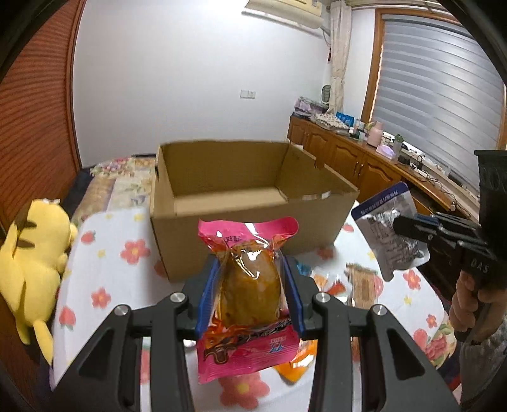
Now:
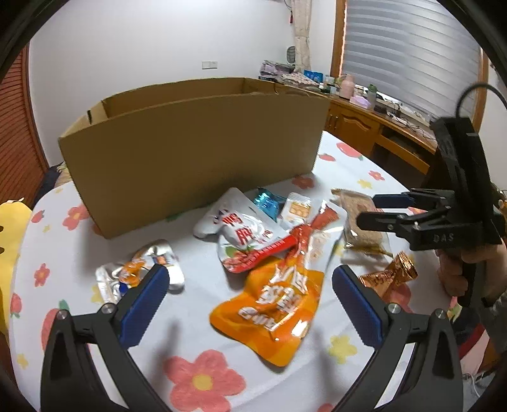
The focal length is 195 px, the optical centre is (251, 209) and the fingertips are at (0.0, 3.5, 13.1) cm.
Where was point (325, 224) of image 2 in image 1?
[336, 293]
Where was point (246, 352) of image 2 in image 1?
[273, 372]
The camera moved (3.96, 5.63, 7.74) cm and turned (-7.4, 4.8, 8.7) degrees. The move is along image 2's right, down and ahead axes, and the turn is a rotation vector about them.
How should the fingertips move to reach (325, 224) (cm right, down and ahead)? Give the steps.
Match in image 1: (336, 293)
Lens distortion: too large to triangulate
Depth by eye ≈ 18.7 cm
Right of the camera ≈ 7.5 cm
Down from the camera ≈ 1.5 cm
From the fingertips = (right, down, depth) - fingertips = (7.5, 1.5, 18.7) - (0.0, 3.5, 13.1) = (7.5, -2.0, 5.6) cm
Between the fingers? no
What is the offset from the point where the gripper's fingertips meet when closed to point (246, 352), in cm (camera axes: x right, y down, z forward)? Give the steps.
Match in image 1: (273, 372)
Lens distortion: too large to triangulate
Depth by eye ≈ 11.1 cm
Right of the camera ≈ -0.4 cm
Down from the camera ≈ 10.1 cm
From the fingertips = (right, down, depth) - fingertips = (-0.4, 10.1, 11.1) - (0.0, 3.5, 13.1) = (-0.4, 6.6, -2.0) cm
Between the fingers? no
